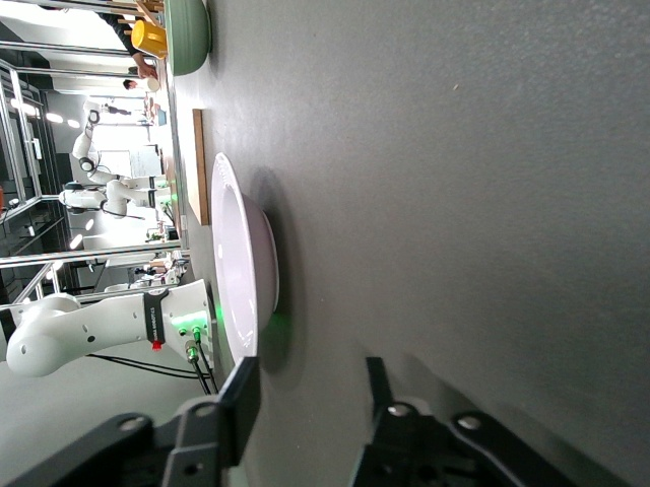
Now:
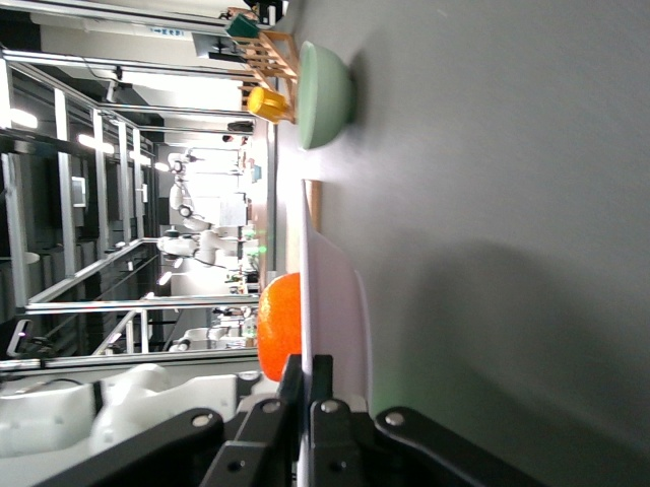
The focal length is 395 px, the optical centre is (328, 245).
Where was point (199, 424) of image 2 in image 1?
on the gripper
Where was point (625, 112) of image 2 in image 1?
[289, 20]
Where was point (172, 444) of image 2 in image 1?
on the gripper
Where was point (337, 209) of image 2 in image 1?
[210, 128]
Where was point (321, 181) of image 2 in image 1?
[200, 108]
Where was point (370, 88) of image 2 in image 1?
[216, 18]
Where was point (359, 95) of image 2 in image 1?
[212, 25]
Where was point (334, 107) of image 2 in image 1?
[191, 34]
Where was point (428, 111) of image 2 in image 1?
[240, 32]
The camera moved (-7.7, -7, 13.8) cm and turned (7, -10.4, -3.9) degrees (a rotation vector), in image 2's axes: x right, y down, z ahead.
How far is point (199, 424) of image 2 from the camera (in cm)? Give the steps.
Match in image 1: it moves with the camera, so can't triangulate
Depth by eye ≈ 10.7 cm
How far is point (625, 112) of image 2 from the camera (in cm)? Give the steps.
Match in image 1: (289, 20)
Lens distortion: small
Without the rotation = (289, 20) rotated by (-7, 10.4, 3.9) degrees = (374, 80)
Disparity in x = 374 - 625 = -251 px
Pixels from centre = 374 - 328 = 46 px
Depth = (focal length × move right - pixels from centre × move ahead) / disparity = (395 × (-7.7) - 46 × 13.8) / (-251) = (-3041.5 - 634.8) / (-251) = -3676.3 / (-251) = 14.6 cm
